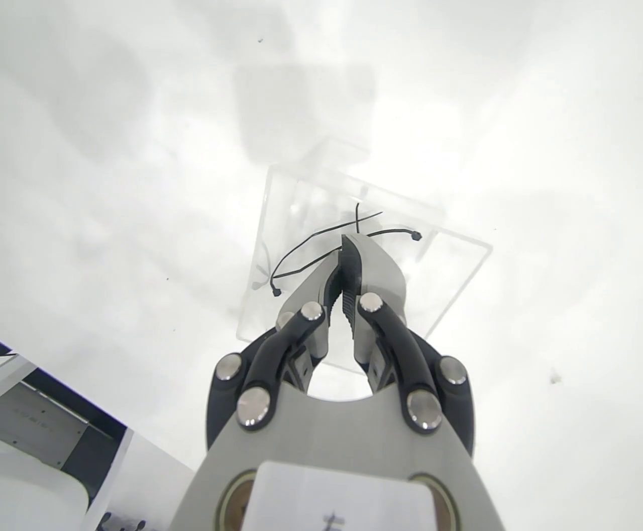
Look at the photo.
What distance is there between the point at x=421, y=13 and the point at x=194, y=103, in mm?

Roughly 113 millimetres

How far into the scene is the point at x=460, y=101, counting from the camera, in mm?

Roughly 107 millimetres

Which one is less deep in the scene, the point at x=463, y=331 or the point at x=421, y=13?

The point at x=421, y=13

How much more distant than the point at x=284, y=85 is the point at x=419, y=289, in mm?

Roughly 45 millimetres

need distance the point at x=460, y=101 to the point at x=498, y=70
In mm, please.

Roughly 18 millimetres

